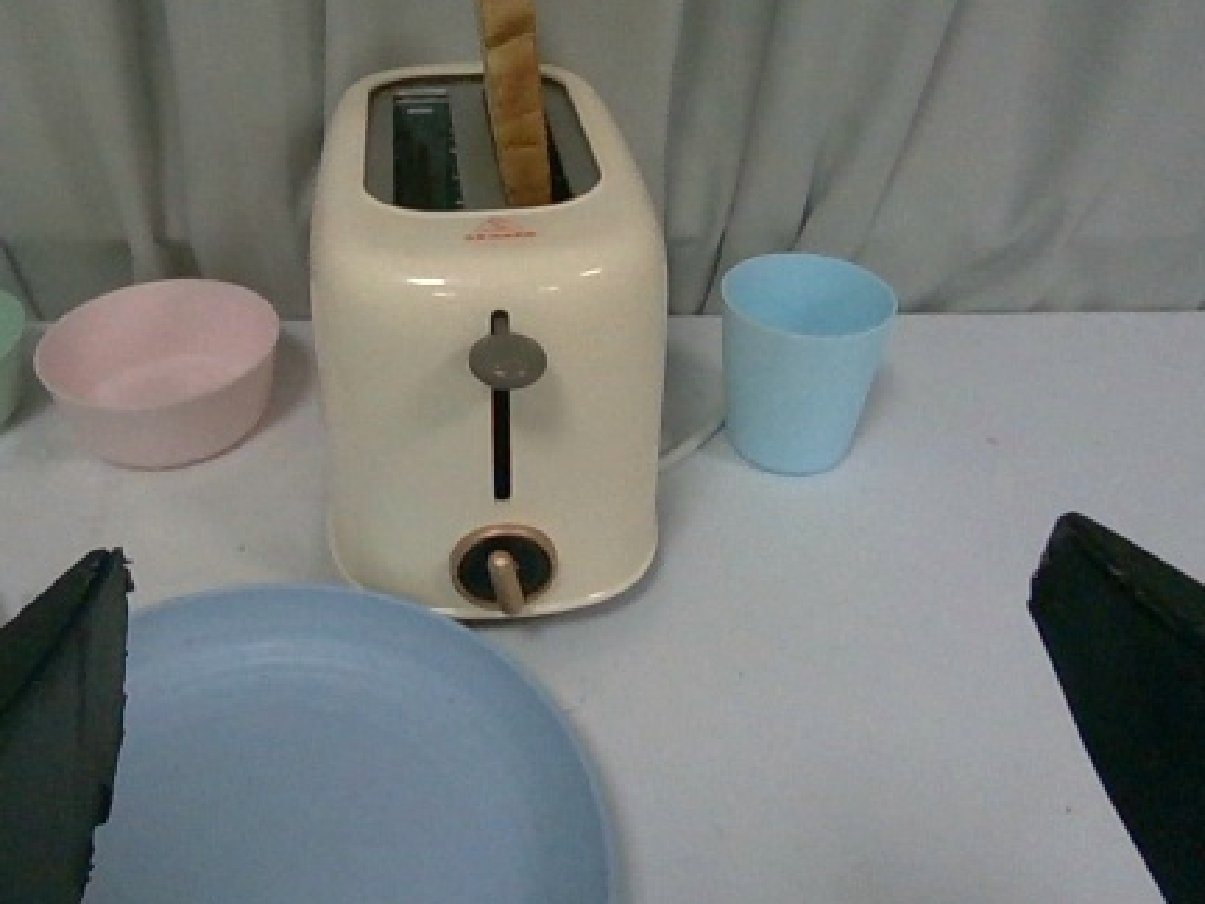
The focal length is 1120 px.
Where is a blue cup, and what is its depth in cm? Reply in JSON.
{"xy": [821, 378], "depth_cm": 47.4}
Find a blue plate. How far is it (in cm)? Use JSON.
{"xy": [350, 782], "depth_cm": 37.2}
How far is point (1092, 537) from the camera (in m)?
0.091
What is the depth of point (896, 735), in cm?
39.0
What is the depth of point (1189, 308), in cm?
62.2
